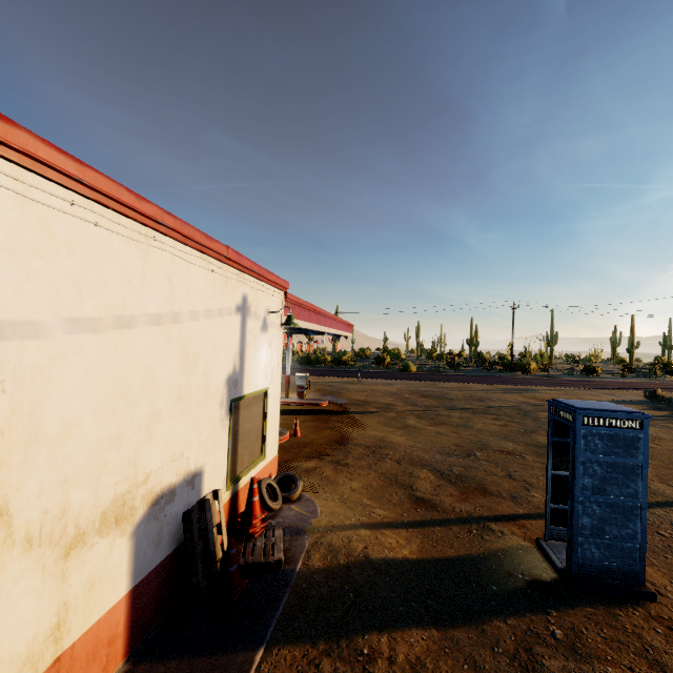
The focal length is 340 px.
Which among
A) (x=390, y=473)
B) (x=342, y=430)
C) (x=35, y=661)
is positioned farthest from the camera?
(x=342, y=430)

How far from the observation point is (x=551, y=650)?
4.05m

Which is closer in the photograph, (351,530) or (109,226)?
(109,226)

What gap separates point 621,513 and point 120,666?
6833mm

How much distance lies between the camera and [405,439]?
42.4 feet

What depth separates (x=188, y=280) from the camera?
454 cm

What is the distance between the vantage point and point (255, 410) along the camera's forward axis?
7.02m

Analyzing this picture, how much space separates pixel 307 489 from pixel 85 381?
6334 millimetres

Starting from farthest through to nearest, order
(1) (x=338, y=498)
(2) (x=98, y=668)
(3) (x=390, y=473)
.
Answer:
(3) (x=390, y=473)
(1) (x=338, y=498)
(2) (x=98, y=668)

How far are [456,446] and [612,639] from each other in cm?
790

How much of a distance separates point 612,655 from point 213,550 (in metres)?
5.20

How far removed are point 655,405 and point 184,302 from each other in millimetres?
26760

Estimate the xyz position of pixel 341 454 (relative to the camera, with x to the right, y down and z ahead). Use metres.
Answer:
(0.15, 3.81, 10.83)

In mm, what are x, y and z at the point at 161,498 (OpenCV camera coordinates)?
(-2165, 2009, 4160)

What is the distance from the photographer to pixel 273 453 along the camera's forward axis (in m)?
8.09

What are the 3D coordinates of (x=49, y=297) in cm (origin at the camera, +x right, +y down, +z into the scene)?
(-233, -32, 273)

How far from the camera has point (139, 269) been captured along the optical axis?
366cm

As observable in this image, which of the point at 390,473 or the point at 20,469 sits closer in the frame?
the point at 20,469

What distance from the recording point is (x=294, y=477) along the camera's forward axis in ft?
25.6

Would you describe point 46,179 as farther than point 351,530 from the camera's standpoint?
No

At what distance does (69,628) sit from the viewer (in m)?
3.02

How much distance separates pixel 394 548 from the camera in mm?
5906

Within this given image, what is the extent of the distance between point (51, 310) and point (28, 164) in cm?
109
